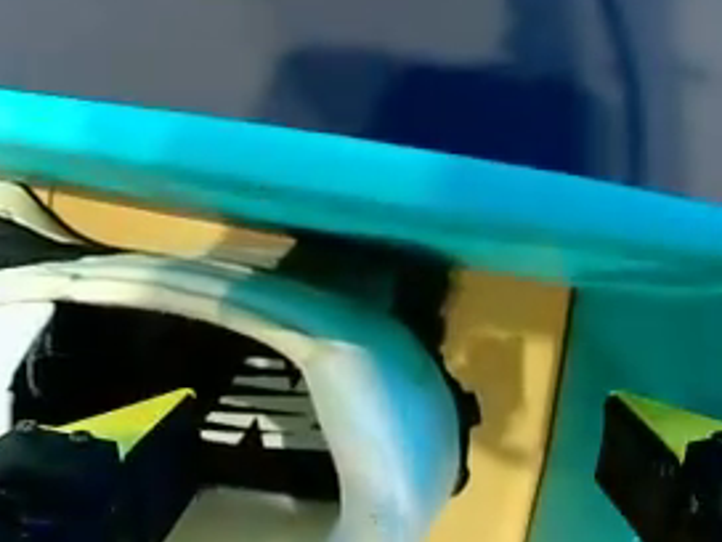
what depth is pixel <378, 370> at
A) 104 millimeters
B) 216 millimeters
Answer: A)
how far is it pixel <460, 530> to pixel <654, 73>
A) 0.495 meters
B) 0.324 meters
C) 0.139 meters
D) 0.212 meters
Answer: D)
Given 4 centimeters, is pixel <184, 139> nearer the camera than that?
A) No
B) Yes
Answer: A)
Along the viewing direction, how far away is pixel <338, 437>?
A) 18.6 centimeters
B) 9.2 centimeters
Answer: B)
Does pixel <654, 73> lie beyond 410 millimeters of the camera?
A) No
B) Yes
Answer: A)
